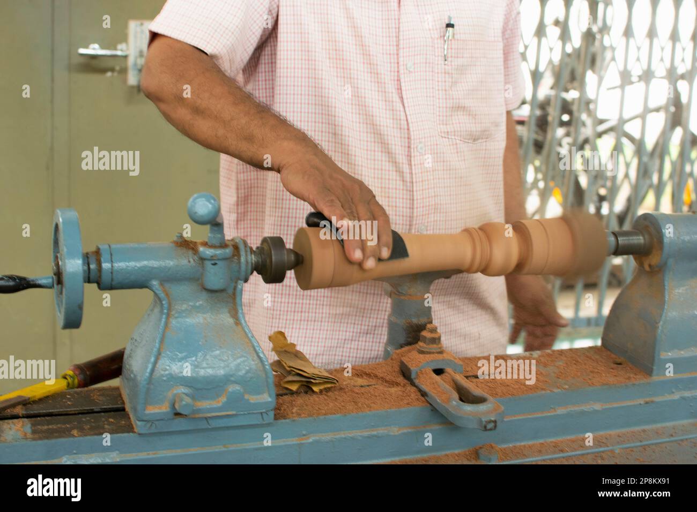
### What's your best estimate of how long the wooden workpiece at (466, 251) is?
Roughly 0.377 m at its longest.

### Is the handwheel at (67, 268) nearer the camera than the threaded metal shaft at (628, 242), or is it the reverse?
The handwheel is in front.

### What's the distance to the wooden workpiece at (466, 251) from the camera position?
The wooden workpiece at (466, 251) sits about 1.276 m away.

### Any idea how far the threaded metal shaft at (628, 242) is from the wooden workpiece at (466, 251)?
I get 0.220 m.

